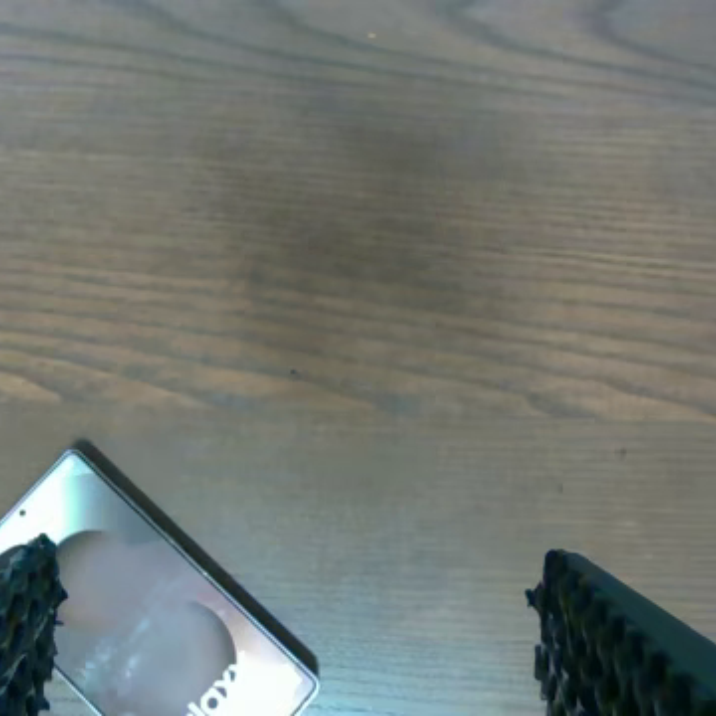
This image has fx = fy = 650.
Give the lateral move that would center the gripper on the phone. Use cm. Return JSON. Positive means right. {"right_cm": -6.4}
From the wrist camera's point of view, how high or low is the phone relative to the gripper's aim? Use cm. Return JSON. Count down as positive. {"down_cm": 17.7}
